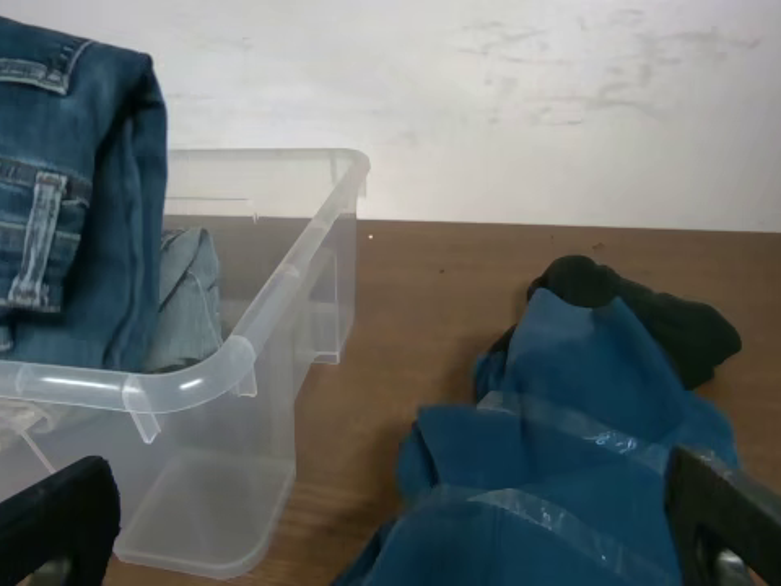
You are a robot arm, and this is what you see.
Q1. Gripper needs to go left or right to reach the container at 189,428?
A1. left

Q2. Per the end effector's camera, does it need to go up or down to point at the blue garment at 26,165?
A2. up

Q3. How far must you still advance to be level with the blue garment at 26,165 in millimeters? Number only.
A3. 191

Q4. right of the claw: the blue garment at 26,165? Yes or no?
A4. No

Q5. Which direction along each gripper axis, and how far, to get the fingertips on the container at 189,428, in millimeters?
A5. 69 to the left, then 60 down, then 89 forward

